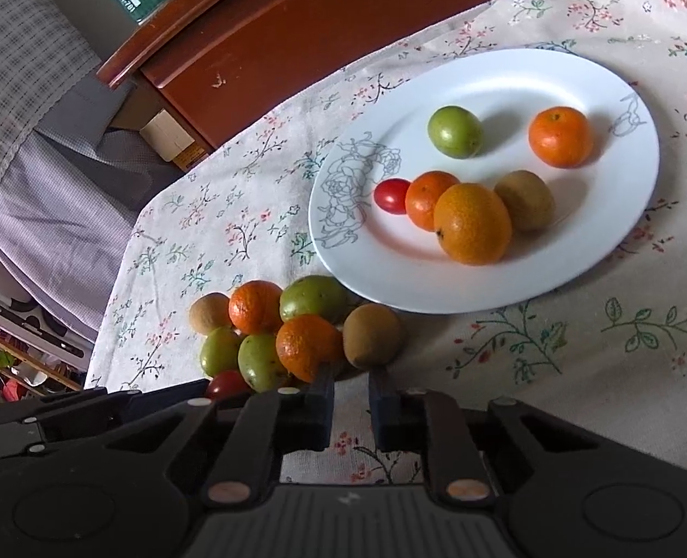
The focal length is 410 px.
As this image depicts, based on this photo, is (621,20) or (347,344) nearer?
(347,344)

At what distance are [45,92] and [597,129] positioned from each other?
2.178 feet

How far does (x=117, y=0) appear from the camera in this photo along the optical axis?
0.265 m

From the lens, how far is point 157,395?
7.58 inches

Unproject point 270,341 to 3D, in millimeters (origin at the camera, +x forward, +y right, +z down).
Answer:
(196, -36, 31)

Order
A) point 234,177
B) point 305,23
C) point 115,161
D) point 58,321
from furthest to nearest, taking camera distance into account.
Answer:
point 58,321 > point 115,161 > point 234,177 > point 305,23

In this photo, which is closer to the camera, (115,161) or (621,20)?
(621,20)

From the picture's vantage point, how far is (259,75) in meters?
0.351

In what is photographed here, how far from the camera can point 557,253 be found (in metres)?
0.149

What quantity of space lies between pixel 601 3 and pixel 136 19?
1.339ft

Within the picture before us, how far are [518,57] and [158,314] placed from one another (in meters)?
0.336

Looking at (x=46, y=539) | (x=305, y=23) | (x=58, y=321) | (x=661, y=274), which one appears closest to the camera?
(x=46, y=539)

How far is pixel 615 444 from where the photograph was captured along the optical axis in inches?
2.40

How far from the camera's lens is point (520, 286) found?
0.149m

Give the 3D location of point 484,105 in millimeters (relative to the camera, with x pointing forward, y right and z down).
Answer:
(230, 90, -110)

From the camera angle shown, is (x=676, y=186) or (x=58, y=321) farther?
(x=58, y=321)

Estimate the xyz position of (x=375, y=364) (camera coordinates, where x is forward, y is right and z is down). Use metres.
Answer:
(0.166, 0.013, 0.036)

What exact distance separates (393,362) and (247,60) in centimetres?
31.4

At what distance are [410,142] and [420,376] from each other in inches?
6.06

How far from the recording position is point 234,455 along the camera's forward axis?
68 millimetres

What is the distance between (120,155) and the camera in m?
0.516

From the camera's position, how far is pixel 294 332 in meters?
0.176

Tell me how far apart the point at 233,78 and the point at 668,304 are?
15.24 inches
